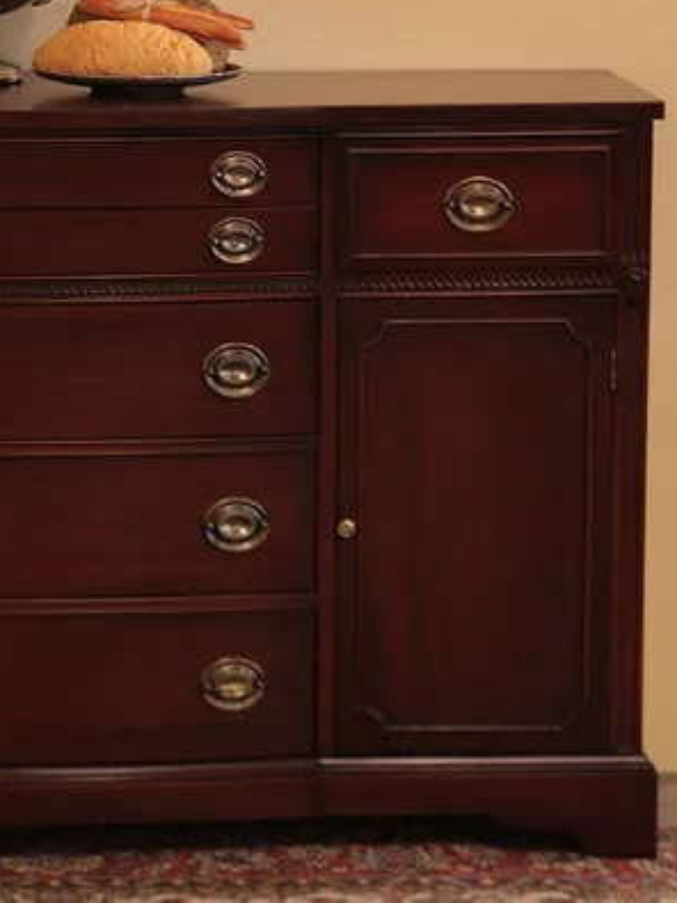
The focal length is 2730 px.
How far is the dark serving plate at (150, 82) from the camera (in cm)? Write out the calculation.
Edges: (36, 76), (242, 68)
True span ≈ 23.5 cm
Span in the image = √((242 - 36)² + (76 - 68)²) = 206 px
Distance from the camera = focal length × true span / span in the image = 2730 × 23.5 / 206 = 311.4 cm
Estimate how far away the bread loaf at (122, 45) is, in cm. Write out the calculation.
Edges: (35, 52), (211, 56)
True span ≈ 20.0 cm
Span in the image = √((211 - 35)² + (56 - 52)²) = 176 px
Distance from the camera = focal length × true span / span in the image = 2730 × 20.0 / 176 = 310.2 cm
